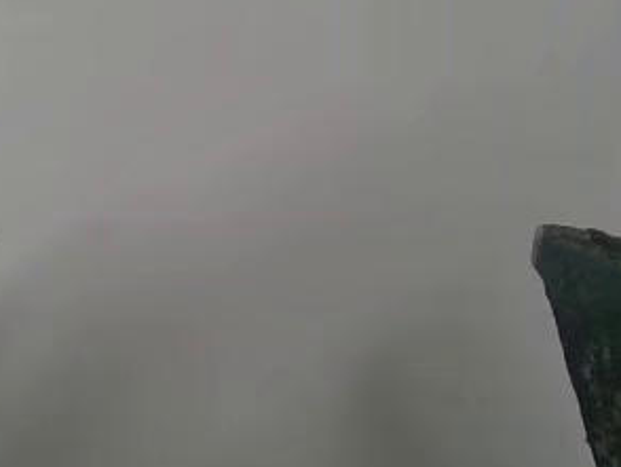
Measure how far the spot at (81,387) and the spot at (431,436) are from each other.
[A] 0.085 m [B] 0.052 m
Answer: [B]
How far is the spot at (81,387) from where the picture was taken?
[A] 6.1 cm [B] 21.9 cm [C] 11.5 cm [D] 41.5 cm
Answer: [C]
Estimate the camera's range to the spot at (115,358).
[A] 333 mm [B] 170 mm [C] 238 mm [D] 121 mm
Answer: [D]
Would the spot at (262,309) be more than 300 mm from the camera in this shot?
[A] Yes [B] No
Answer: [B]
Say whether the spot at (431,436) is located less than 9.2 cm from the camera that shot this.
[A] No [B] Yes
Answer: [A]
